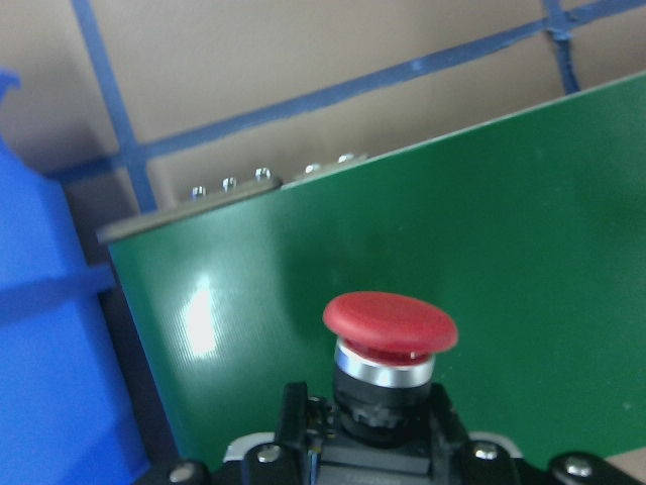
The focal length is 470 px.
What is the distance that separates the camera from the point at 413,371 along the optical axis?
131mm

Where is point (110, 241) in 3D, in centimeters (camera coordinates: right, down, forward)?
(-9.0, -0.1, 19.6)

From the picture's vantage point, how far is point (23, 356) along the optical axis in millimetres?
187

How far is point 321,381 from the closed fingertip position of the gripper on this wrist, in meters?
0.037

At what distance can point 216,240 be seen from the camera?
193 millimetres

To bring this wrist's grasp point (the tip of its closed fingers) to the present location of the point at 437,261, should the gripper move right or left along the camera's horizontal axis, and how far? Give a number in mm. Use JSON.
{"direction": "right", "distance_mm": 34}

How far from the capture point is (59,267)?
0.231m

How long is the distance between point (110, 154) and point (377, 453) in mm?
224

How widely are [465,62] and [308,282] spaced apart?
0.507 feet

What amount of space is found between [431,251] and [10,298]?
0.564 ft

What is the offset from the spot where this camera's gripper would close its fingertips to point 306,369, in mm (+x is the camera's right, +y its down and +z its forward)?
(-21, -5, 35)

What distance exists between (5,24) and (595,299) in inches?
12.86

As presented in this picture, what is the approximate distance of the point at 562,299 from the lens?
0.192 m

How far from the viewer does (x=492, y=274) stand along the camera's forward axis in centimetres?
19.3

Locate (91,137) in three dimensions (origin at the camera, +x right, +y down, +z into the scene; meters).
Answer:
(-0.131, -0.059, 0.261)

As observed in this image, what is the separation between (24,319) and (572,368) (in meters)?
0.228

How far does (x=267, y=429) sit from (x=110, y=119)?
0.612 ft

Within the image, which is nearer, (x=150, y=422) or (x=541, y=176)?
(x=541, y=176)

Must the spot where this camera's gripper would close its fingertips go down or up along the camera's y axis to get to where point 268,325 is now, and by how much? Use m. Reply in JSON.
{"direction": "up", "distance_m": 0.023}

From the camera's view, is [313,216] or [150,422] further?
[150,422]

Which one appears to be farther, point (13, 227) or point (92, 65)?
point (92, 65)

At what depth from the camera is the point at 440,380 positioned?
0.194m

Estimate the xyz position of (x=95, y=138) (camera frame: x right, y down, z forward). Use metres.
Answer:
(-0.129, -0.059, 0.261)

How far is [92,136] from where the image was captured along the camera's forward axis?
0.261m

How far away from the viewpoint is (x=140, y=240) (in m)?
0.194
